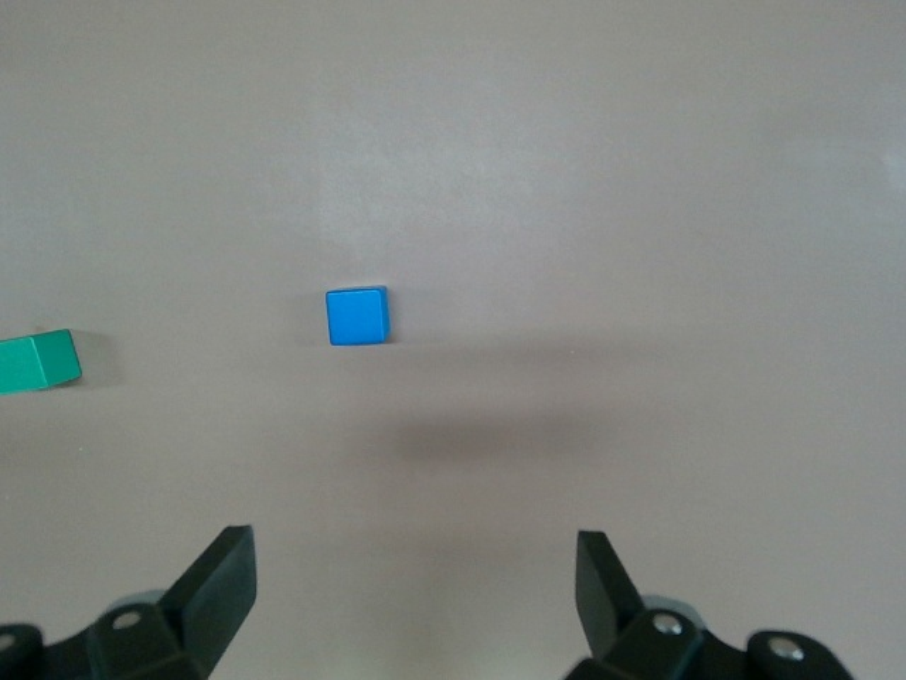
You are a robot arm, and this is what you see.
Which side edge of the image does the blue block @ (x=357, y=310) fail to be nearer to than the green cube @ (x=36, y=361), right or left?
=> left
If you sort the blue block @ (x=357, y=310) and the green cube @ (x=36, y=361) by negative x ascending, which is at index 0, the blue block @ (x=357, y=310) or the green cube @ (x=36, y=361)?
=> the blue block
